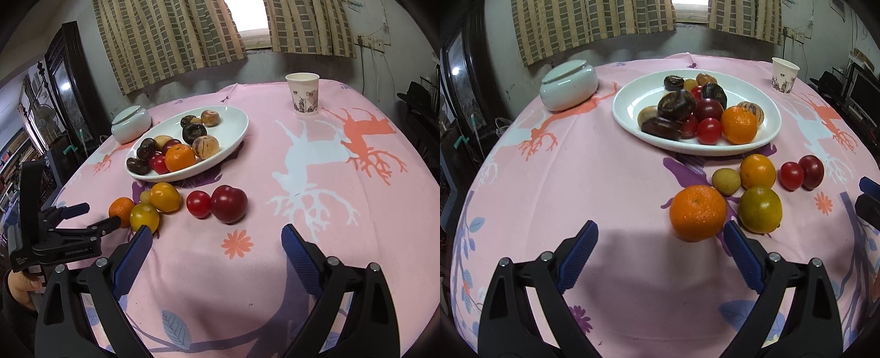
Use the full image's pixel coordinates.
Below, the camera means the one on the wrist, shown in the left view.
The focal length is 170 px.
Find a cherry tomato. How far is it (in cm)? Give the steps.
Location: (199, 204)
Edge pixels: (198, 190), (199, 219)
Size in the image = √((199 - 198)² + (219 - 190)²) = 29 px
Physical size ≈ 3.3 cm
Distance from the camera = focal length · physical size / size in the image = 170 · 3.3 / 29 = 19.3 cm
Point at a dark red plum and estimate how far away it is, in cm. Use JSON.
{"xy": [229, 203], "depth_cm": 17.0}
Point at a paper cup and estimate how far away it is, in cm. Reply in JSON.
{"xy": [302, 95], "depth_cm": 27.1}
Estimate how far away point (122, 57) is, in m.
0.833
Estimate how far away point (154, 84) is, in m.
1.012
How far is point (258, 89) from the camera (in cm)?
46.6
